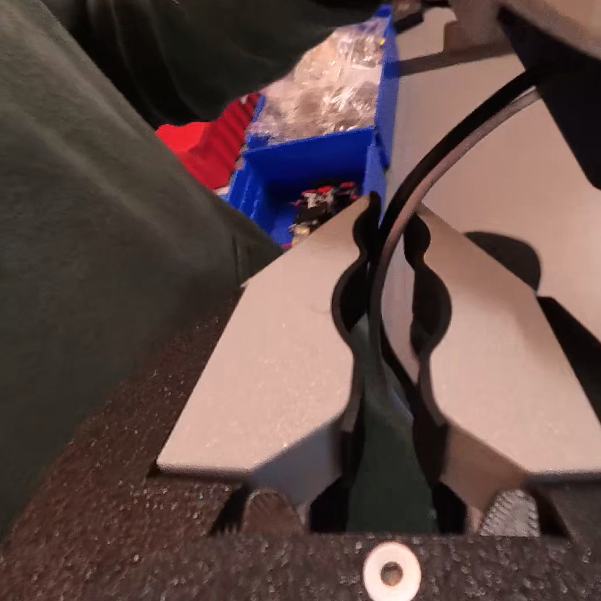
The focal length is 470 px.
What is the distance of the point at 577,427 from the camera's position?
0.07m

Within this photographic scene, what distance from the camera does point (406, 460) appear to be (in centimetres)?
27.1

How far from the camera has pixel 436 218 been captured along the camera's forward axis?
11.4 cm

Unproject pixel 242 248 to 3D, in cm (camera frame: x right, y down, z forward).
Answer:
(-2.7, -2.9, 25.4)

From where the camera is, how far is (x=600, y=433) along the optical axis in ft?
0.21

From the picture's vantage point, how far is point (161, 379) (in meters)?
0.08

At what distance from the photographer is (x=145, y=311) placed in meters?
0.20

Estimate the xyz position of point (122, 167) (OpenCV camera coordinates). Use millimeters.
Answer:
(-74, -60, 220)

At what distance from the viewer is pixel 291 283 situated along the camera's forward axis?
10.0 cm

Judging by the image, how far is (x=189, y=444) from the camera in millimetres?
74

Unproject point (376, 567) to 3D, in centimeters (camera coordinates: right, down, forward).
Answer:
(0.9, 2.8, 5.4)

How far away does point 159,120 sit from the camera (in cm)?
33.9
